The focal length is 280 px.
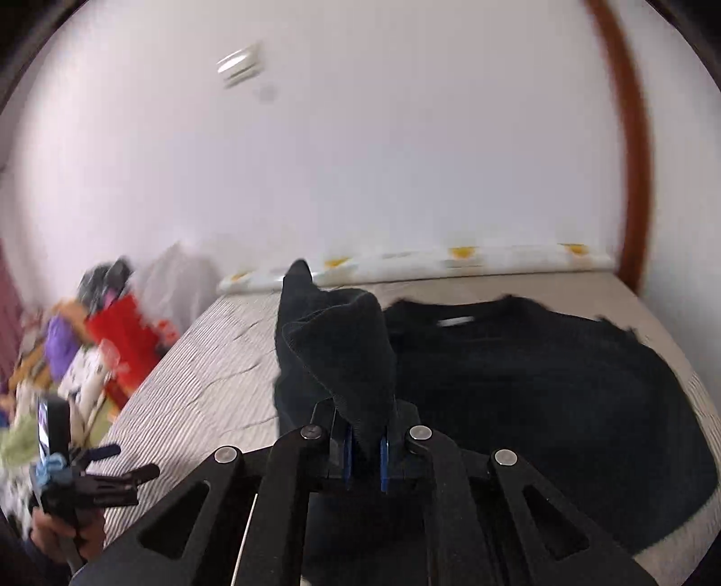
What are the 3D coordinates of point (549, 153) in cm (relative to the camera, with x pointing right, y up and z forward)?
(35.3, 28.9, 37.8)

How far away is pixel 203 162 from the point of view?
50.1 cm

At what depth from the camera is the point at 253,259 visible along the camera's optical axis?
62.1cm

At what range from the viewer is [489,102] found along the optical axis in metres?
0.349

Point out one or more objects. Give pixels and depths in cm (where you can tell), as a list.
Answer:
- grey striped bed (216, 361): 41.4 cm
- black knit garment (541, 383)
- peak (334, 343)

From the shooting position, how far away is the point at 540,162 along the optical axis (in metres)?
0.395

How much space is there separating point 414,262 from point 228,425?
415 millimetres

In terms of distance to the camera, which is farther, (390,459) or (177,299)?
(177,299)

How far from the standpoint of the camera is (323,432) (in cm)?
8.0

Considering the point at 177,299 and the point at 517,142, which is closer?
the point at 517,142

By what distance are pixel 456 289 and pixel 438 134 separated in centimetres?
28.3

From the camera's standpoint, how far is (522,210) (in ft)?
1.501

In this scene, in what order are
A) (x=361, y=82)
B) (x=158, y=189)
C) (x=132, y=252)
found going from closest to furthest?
1. (x=361, y=82)
2. (x=158, y=189)
3. (x=132, y=252)

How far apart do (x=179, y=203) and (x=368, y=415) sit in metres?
0.746

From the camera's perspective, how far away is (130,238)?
658 millimetres

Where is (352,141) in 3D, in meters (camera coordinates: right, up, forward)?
(-0.020, 0.303, 0.449)

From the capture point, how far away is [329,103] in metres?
0.404

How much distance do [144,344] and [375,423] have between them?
839mm
